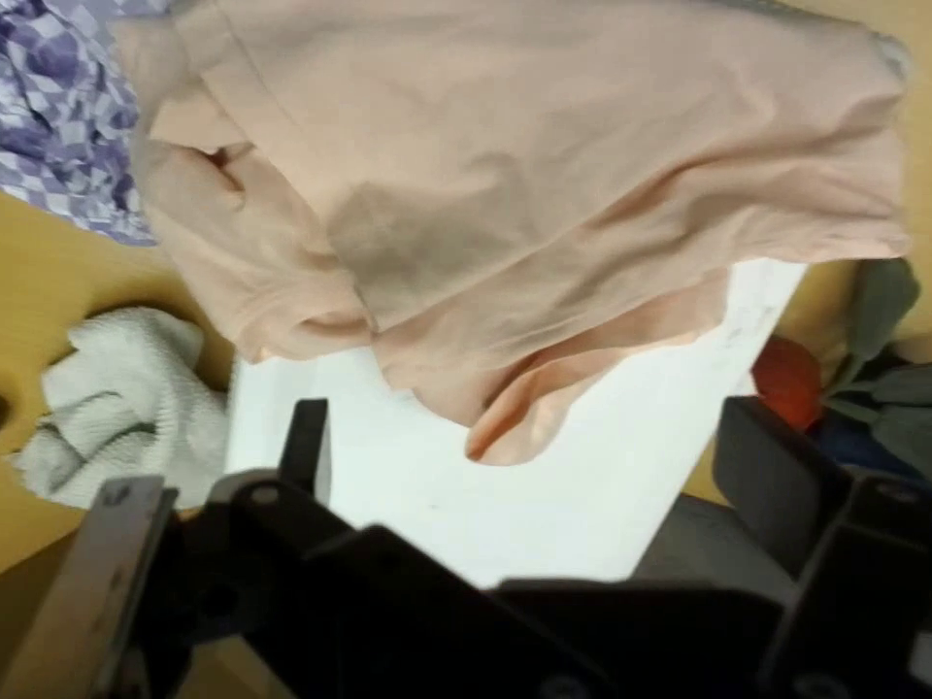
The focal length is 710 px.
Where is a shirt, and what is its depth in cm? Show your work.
Position in the image: (517, 164)
Edges: (153, 232), (906, 232)
Span in pixels = 906 − 153 = 753 px
True span ≈ 33.1 cm
Depth = focal length × true span ÷ span in pixels = 710 × 33.1 ÷ 753 = 31.2 cm
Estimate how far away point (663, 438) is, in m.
0.399
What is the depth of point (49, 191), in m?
0.455
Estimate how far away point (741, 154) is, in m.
0.310
